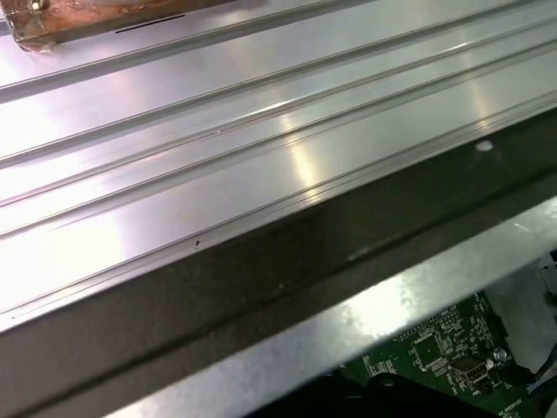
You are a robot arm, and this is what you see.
the spot at 506,319/the spot at 39,69 closer to camera ... The spot at 39,69
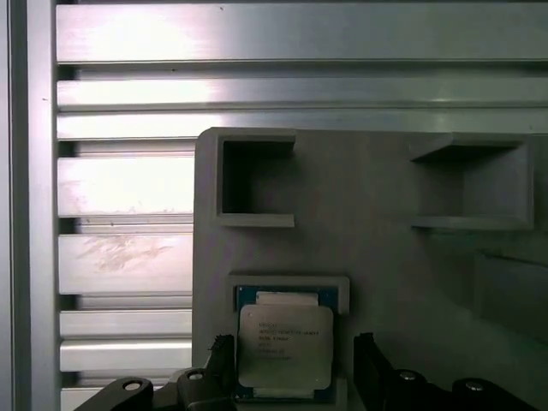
the spot at 184,122/the spot at 212,195 closer to camera ... The spot at 212,195
